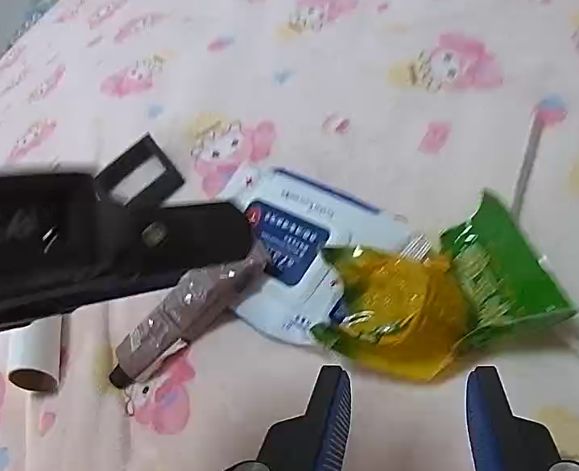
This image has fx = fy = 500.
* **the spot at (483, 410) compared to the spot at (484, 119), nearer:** The spot at (483, 410)
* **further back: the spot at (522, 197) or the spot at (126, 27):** The spot at (126, 27)
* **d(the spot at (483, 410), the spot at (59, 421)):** 12 inches
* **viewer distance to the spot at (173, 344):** 12 inches
